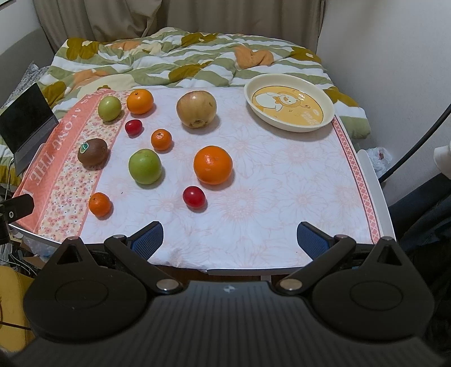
Q1. If someone who confuses left with right were asked to point at the object on the right here, which would they point at, the large orange @ (213, 163) or the little orange @ (140, 101)?
A1. the little orange

Q2. Trimming the image upward from its lower edge, which of the little orange @ (140, 101) or the large orange @ (213, 163) is the last to be trimmed off?
A2. the little orange

Q3. If this photo were printed on thin paper and viewed from the front, which side would the little orange @ (140, 101) be on, left or right?
A3. left

Q4. Would pushing the brown kiwi to the left, as seen from the camera, move it toward the large orange @ (213, 163)?
A4. no

